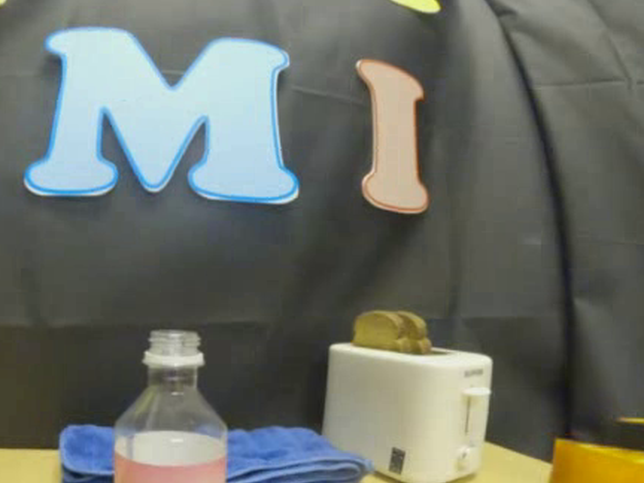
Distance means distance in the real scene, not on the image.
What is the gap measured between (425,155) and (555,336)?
0.404m

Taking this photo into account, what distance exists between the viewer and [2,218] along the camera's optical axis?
0.504m

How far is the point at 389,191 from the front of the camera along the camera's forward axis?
762 millimetres

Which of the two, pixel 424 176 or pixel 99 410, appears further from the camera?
pixel 424 176

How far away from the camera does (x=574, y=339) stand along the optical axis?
0.690m

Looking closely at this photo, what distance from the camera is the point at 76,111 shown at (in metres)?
0.575

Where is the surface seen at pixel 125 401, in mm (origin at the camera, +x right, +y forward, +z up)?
(-240, 521, -223)

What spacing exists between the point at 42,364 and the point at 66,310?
8.3cm

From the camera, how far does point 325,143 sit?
72.8cm

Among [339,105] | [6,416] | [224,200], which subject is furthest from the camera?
[339,105]

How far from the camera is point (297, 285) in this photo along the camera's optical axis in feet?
2.143

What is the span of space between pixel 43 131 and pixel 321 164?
397 mm

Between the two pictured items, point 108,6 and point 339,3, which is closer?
point 108,6

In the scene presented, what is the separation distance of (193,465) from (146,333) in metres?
0.392

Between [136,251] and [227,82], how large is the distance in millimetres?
325

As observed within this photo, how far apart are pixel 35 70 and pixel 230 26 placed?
31.9cm

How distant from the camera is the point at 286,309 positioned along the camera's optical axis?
25.17 inches

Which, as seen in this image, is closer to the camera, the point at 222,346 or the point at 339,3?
the point at 222,346

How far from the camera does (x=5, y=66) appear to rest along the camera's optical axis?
1.795 ft

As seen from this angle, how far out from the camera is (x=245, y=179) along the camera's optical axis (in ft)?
2.140

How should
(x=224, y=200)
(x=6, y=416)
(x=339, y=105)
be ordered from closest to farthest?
(x=6, y=416), (x=224, y=200), (x=339, y=105)

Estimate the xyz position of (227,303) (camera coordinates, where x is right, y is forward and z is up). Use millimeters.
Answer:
(-122, 604, -91)

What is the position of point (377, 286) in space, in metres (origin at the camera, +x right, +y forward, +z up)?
(0.084, 0.711, -0.074)
